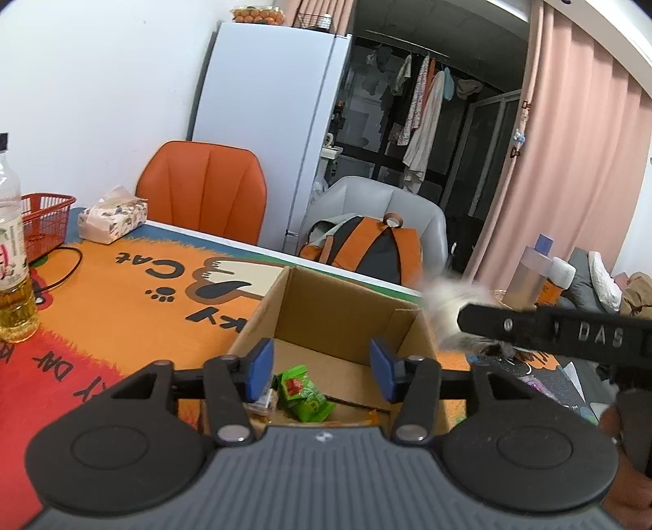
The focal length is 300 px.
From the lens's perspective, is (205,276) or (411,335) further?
(205,276)

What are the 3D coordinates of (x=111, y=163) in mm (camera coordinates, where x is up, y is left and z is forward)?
(323, 629, 696)

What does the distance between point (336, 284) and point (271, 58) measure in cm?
104.9

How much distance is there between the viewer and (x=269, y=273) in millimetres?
530

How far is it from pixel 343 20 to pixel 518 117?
111.9 centimetres

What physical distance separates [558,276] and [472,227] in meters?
1.38

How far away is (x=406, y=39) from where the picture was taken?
217.1 cm

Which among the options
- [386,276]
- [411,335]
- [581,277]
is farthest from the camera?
[581,277]

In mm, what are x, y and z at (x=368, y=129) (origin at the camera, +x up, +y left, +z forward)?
(1578, -496, 3076)

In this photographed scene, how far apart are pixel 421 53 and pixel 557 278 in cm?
267.1

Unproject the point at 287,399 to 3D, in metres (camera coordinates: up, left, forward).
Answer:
(-0.114, 0.032, 0.254)

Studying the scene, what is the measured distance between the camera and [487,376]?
82mm

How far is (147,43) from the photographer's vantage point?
600mm

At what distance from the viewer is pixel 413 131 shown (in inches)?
91.84

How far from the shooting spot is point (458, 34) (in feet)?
5.90

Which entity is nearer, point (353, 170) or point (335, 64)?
point (335, 64)

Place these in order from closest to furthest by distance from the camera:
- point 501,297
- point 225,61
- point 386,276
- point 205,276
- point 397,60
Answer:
point 205,276, point 501,297, point 386,276, point 225,61, point 397,60

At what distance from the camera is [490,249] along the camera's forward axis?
159.6 cm

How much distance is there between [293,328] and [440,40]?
2.93 metres

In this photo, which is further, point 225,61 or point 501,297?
point 225,61

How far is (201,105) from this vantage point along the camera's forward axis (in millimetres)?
1006

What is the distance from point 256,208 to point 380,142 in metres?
2.55

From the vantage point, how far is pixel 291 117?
1034 millimetres
